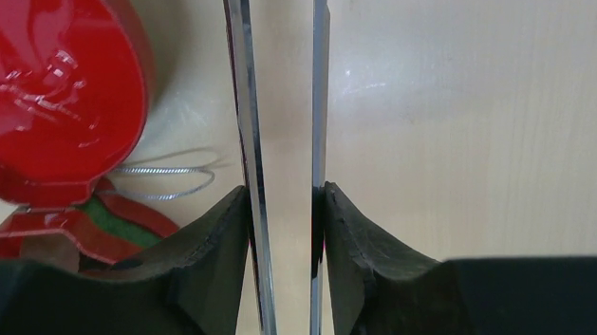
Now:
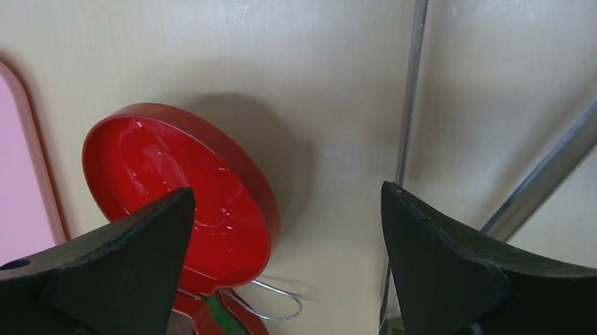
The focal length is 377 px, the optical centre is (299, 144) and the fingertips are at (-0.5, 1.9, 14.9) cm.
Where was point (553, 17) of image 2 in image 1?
out of view
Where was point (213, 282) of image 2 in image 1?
[84, 185]
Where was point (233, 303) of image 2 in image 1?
[122, 203]
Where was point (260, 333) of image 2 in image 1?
[162, 222]
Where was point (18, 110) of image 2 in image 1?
out of view
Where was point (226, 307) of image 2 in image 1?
[114, 211]
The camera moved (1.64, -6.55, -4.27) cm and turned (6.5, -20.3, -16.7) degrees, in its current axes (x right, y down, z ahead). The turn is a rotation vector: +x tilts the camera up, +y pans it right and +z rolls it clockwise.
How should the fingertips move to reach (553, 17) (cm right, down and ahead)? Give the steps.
Same point in image 1: out of view, so can't triangulate
Estimated depth ≈ 14.7 cm
Right of the camera ≈ 10.1 cm
Down from the camera ≈ -5.0 cm
From the fingertips = (right, down, depth) − fingertips = (10.1, -5.0, 14.7) − (-0.5, 1.9, 14.9) = (10.6, -6.9, -0.2) cm
Between the fingers? no
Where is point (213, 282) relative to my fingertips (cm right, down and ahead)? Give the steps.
Same point in image 1: (84, 185)
Lens distortion: small
Without the rotation = (84, 185) rotated by (-6.5, 20.3, 16.7) degrees = (226, 182)
Disparity in y = 182 − 282 = -100 px
Pixels from centre = 182 − 144 = 38 px
Depth = (focal length × move down − pixels from centre × move ahead) ÷ disparity = (377 × (-6.55) − 38 × (-4.27)) ÷ (-100) = (-2469.35 − (-162.26)) ÷ (-100) = -2307.09 ÷ (-100) = 23.1 cm
Right of the camera = (x − centre x) × depth ÷ focal length = (213 − 299) × 23.1 ÷ 377 = -5.3 cm
Down from the camera = (y − centre y) × depth ÷ focal length = (282 − 144) × 23.1 ÷ 377 = 8.5 cm
From the fingertips = (right, down, depth) − fingertips = (-5.3, 8.5, 23.1) − (-0.5, 1.9, 14.9) = (-4.8, 6.6, 8.2) cm
Between the fingers? no
